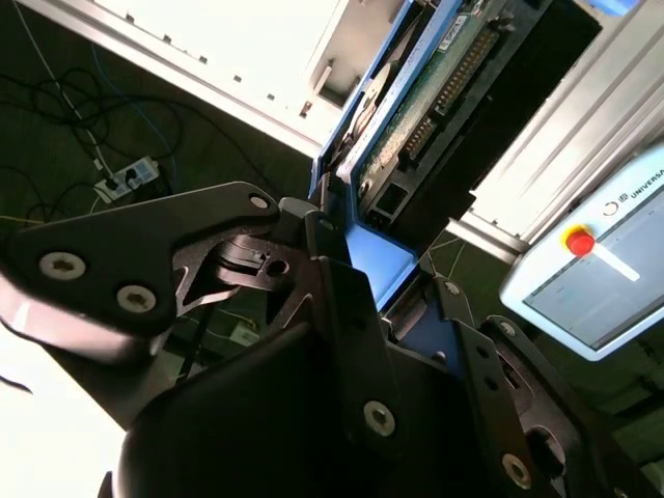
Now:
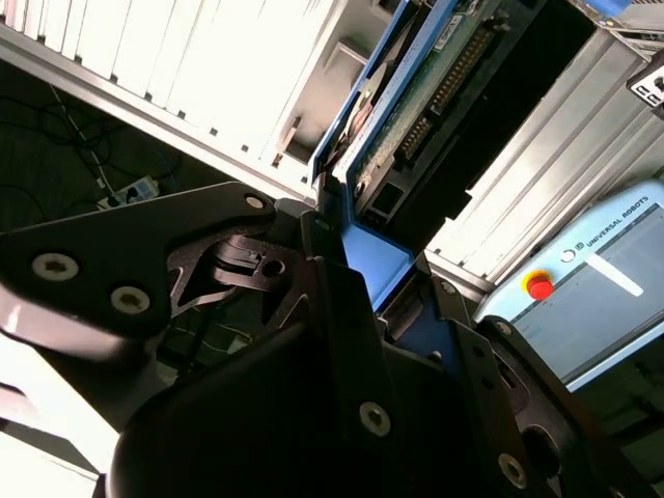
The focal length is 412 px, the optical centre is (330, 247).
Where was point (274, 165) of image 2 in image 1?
[302, 115]
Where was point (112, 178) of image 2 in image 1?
[110, 159]
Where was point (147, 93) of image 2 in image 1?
[166, 36]
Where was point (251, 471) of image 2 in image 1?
on the gripper
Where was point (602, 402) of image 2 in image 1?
[606, 381]
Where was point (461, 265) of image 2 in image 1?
[494, 223]
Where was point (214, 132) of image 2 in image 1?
[237, 79]
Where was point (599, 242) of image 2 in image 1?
[643, 193]
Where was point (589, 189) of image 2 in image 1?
[633, 138]
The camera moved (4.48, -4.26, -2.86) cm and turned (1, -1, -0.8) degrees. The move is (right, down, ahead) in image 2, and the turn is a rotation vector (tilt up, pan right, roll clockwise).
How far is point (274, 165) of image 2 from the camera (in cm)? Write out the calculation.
In image 1: (302, 115)
Lens distortion: small
With the camera's turn undone = (302, 115) rotated by (-1, 1, 0.8) degrees = (311, 123)
Disparity in y = 123 - 165 = -42 px
Pixels from centre = 123 - 247 = -124 px
Depth = (focal length * move down - pixels from centre * move ahead) / disparity = (412 * (-4.26) - (-124) * (-2.86)) / (-42) = (-1755.12 - 354.64) / (-42) = -2109.76 / (-42) = 50.2 cm
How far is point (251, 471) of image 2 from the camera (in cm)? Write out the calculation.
In image 1: it moves with the camera, so can't triangulate
Depth by eye ~ 5.7 cm
